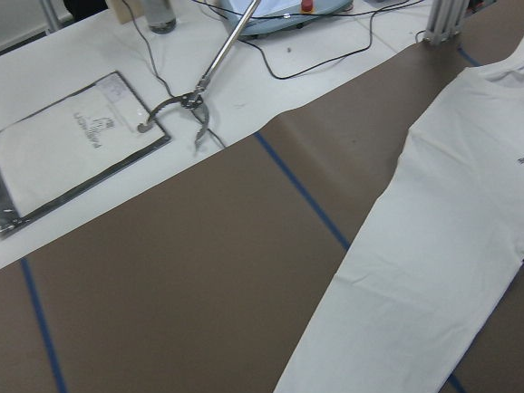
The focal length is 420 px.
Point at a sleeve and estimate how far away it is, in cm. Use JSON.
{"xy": [430, 264], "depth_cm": 56.6}
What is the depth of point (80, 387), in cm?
52.6
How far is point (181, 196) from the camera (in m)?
0.654
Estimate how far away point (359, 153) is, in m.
0.666
